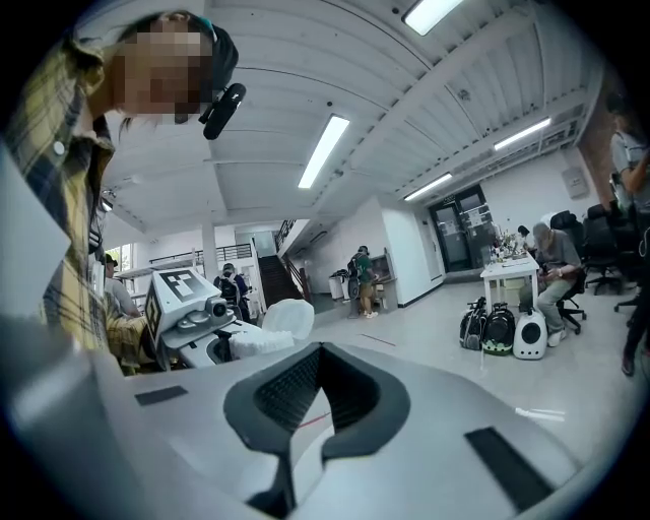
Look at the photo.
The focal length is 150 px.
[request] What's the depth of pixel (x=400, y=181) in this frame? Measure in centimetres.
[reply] 303.6 cm
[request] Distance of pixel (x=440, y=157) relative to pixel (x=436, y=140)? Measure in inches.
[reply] 24.4 in
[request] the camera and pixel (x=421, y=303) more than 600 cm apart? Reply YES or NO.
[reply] NO
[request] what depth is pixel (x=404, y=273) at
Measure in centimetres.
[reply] 323.1 cm
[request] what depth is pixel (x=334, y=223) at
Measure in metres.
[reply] 4.695 m
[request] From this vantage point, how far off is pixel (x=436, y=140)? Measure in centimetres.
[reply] 180.3 cm
